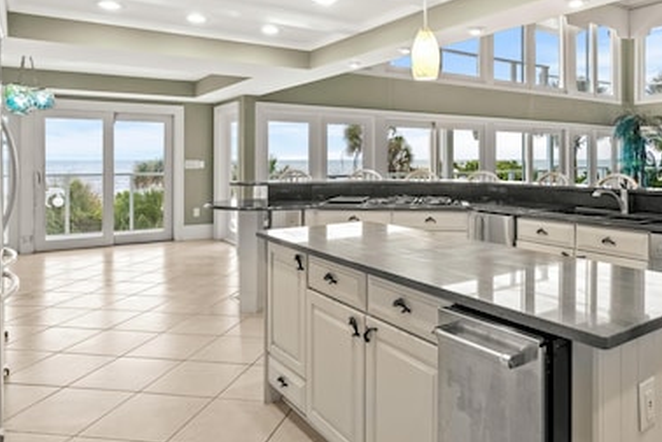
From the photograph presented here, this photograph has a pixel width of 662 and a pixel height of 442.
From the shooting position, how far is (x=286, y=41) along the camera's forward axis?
6171mm

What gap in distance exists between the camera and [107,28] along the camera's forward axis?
5.55 metres

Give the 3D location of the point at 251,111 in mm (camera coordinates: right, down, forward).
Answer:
(-1117, -1588, 8293)

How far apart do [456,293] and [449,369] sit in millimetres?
211

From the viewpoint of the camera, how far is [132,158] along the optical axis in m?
9.27

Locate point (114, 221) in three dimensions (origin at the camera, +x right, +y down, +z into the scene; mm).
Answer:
(-3239, -18, 9226)

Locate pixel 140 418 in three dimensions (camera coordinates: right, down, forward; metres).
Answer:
(-0.92, 0.97, 3.08)

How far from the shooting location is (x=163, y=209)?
9.65 metres

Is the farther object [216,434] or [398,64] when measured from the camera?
[398,64]

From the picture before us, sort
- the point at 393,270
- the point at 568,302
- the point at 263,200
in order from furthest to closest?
the point at 263,200 > the point at 393,270 > the point at 568,302

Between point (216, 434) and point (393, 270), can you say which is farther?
point (216, 434)

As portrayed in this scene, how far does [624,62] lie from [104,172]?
35.0ft

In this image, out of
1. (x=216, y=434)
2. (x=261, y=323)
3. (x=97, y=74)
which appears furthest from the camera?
(x=97, y=74)

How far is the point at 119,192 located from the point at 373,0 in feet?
19.5

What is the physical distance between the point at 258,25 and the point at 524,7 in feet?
8.74

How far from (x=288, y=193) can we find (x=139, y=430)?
10.0ft

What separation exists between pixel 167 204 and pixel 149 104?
63.5 inches

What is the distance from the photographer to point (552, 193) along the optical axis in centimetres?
467

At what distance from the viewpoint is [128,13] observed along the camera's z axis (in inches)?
202

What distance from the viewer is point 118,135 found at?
29.8ft

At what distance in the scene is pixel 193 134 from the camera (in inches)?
381

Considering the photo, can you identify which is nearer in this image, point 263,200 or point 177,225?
point 263,200

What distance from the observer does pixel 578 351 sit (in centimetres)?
133
